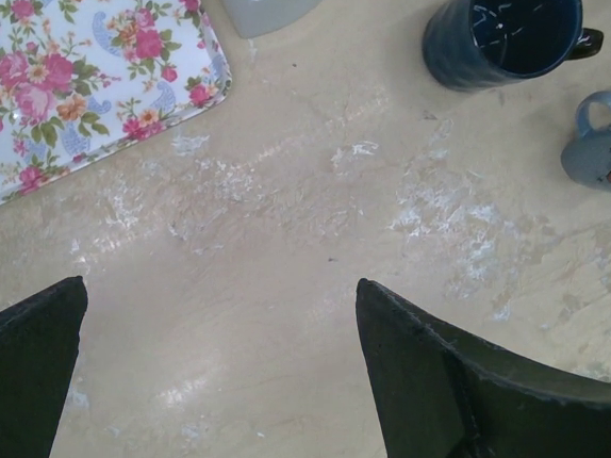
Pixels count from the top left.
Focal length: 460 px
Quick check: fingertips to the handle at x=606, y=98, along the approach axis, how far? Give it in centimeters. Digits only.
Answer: 23.0
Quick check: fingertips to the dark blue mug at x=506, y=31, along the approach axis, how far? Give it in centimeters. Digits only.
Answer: 30.3
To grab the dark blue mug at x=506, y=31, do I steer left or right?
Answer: right
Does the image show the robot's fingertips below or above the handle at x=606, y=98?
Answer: below
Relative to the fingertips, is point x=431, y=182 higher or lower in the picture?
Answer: higher
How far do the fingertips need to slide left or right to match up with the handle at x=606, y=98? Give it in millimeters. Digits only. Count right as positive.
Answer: 300
